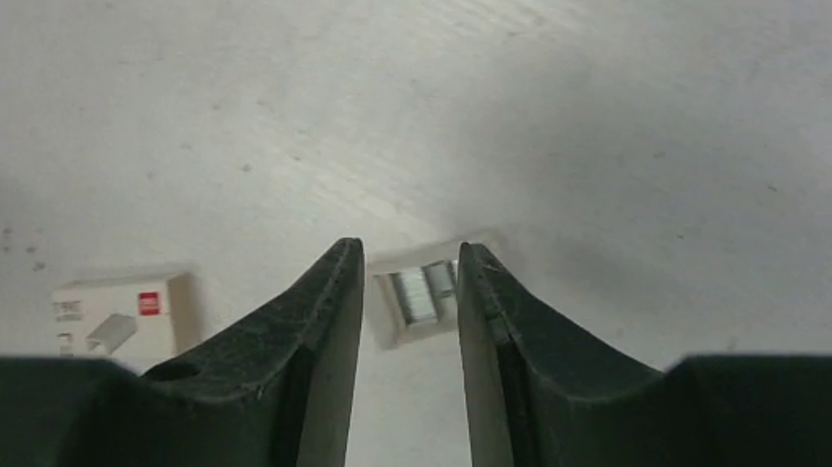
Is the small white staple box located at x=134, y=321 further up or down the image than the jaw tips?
down
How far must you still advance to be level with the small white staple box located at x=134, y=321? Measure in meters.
0.028
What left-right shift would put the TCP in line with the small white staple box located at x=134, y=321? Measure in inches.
left by 4.1
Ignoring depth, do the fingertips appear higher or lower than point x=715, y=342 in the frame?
higher
